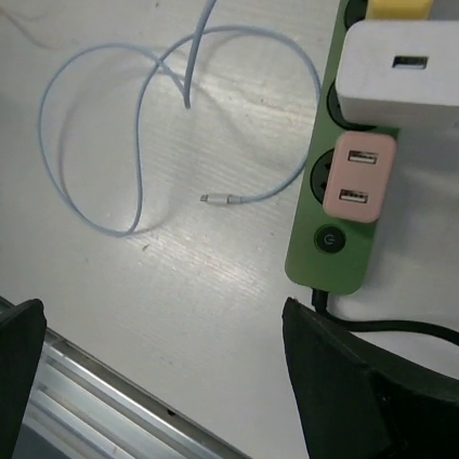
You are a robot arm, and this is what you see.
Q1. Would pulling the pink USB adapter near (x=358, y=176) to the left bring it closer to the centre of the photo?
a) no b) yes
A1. b)

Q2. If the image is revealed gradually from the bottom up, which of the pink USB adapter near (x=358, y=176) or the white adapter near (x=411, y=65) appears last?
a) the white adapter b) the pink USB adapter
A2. a)

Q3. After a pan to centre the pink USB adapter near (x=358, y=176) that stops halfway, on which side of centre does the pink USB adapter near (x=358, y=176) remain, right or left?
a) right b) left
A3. a)

